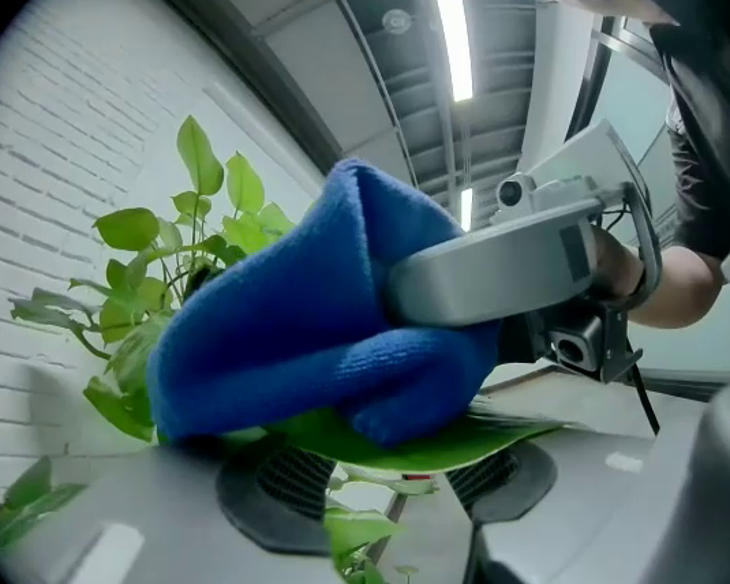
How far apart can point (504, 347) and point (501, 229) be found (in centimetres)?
10.1

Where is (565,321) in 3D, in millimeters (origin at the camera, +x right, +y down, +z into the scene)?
(136, 18, 103)

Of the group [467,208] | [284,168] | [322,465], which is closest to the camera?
[322,465]

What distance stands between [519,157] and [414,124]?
176.9 centimetres

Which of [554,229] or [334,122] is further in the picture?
[334,122]

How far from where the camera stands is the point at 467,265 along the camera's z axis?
0.069 m

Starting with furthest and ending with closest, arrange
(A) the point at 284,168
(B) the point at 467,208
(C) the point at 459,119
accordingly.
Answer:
(B) the point at 467,208 > (C) the point at 459,119 > (A) the point at 284,168

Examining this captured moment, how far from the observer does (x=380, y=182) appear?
0.065 m

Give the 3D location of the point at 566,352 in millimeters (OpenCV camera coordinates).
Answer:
(140, 41, 101)

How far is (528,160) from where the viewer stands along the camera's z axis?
6.876ft

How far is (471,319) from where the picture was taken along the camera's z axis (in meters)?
0.070

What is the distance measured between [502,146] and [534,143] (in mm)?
430

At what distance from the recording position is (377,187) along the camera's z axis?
65 millimetres

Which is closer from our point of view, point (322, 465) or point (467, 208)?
point (322, 465)

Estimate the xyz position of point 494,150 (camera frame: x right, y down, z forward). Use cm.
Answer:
(171.9, -198.2, 221.5)

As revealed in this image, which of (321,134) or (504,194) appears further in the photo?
(321,134)

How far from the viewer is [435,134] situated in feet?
6.585

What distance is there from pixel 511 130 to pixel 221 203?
318.6 cm

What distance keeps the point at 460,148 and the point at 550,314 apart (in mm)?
2971

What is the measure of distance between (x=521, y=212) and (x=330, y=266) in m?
0.148

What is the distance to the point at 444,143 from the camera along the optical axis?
2.102m

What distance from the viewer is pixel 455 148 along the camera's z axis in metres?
2.189

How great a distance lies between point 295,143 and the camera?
1735mm
